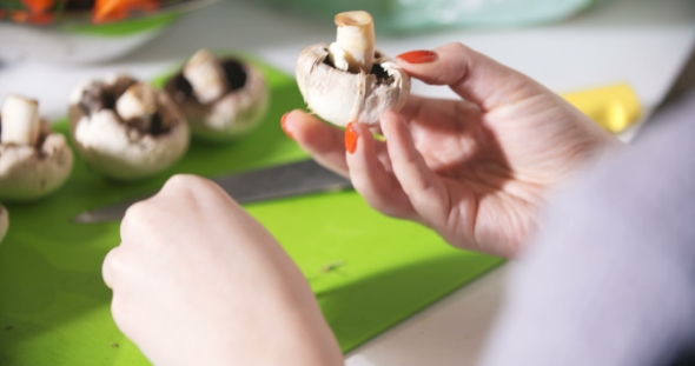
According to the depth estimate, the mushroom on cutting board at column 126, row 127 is 0.491 m from the camera.
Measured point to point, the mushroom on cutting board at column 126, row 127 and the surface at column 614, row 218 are 0.273 m apart.
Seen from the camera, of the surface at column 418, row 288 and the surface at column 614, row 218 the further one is the surface at column 418, row 288.
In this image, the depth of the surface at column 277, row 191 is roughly 0.508 m.
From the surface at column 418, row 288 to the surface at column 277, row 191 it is 0.098 m.
